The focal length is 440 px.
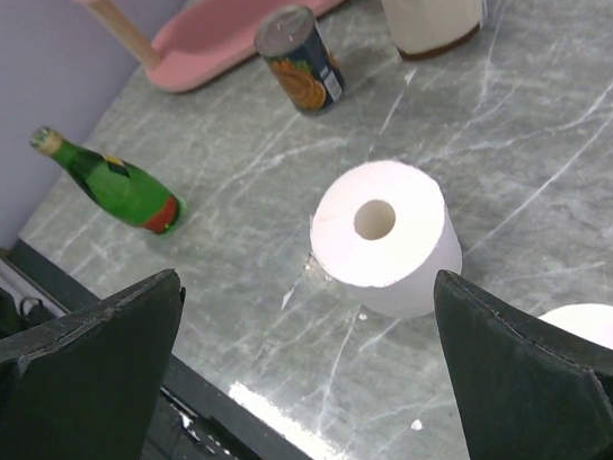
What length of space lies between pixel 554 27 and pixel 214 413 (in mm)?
554

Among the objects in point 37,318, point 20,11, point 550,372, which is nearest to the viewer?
point 550,372

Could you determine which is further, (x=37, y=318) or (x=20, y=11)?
(x=20, y=11)

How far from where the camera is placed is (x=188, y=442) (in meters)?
0.452

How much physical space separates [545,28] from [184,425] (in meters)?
0.582

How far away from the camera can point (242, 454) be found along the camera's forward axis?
424 millimetres

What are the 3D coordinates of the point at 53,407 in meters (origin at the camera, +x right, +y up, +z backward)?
(-0.046, -0.032, -0.081)

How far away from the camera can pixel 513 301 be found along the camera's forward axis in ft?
1.244

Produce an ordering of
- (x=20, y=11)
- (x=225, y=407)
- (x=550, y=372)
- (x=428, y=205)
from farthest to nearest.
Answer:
(x=20, y=11), (x=225, y=407), (x=428, y=205), (x=550, y=372)

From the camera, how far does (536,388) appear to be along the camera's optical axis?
0.077 metres

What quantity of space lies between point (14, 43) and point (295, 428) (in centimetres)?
67.4

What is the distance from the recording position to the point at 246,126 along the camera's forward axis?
61.0 centimetres

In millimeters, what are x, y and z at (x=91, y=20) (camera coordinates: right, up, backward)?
(-355, 346, -735)

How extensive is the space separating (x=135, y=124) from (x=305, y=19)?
370 millimetres

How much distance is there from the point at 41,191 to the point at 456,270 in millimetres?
700

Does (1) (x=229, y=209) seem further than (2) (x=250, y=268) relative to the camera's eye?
Yes

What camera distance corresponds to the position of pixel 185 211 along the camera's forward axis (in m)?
0.590

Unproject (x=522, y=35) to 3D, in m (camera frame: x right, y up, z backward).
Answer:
(0.245, 0.221, -0.489)

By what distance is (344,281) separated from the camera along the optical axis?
13.38 inches

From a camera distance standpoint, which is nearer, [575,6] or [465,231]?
[465,231]

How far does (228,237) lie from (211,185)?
0.088 metres

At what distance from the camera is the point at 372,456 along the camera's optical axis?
376mm

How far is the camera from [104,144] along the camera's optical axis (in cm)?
73.3
